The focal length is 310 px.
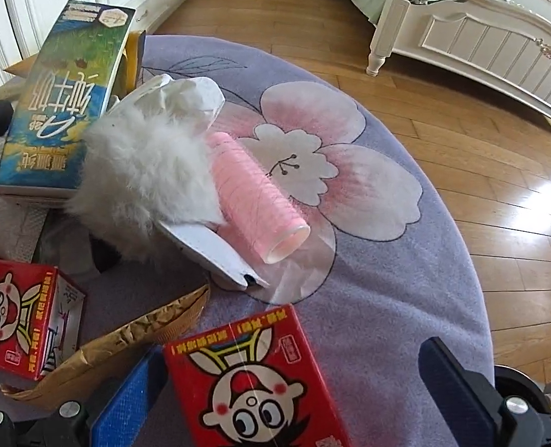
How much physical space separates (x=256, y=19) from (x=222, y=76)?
1.75 m

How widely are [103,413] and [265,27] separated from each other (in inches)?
71.81

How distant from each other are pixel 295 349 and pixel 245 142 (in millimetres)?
128

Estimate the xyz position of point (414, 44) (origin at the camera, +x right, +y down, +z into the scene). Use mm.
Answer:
(606, -838, 1129)

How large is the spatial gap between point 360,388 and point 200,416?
0.224 ft

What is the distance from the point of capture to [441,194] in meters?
0.92

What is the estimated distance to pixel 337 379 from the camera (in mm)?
115

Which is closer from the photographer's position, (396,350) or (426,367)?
(426,367)

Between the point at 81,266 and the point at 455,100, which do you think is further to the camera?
the point at 455,100

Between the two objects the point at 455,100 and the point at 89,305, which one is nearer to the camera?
the point at 89,305

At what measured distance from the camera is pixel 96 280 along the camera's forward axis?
5.10 inches

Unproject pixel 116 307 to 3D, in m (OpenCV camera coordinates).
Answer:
(-0.074, 0.036, 0.124)

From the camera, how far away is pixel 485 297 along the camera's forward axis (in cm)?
73.4

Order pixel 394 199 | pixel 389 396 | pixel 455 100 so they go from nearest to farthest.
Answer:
pixel 389 396 < pixel 394 199 < pixel 455 100

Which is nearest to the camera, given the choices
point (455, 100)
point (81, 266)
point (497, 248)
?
point (81, 266)

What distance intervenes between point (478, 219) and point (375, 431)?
3.349 ft

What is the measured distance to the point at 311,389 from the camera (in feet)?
0.29

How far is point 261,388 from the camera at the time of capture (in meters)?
0.09

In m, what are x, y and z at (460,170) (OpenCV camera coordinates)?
(0.690, -0.219, 1.004)

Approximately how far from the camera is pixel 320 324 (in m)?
0.13

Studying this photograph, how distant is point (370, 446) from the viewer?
0.10 m

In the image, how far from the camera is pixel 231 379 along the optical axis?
0.290ft

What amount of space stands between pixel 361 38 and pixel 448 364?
74.96 inches
